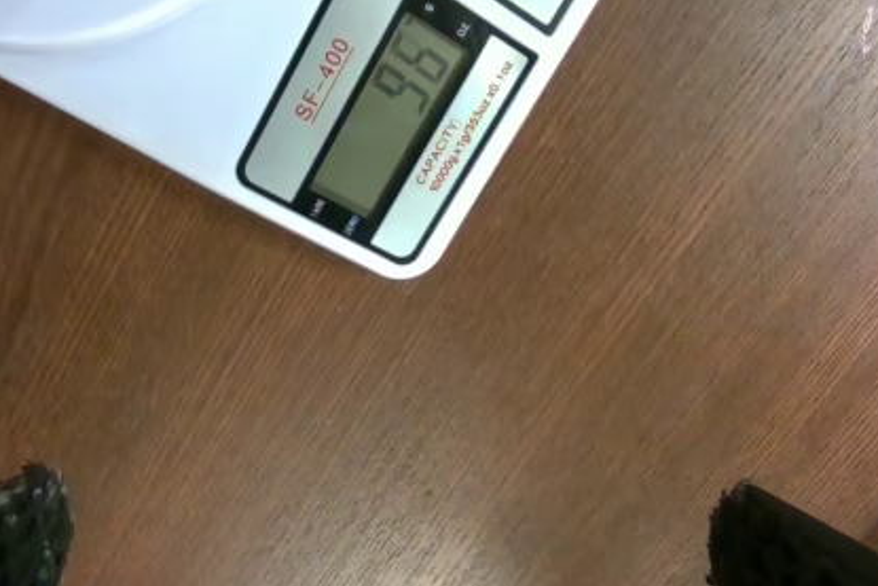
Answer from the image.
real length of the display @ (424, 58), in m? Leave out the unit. 0.051
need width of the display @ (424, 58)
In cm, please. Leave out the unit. 1.8
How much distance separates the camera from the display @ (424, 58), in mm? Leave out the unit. 178
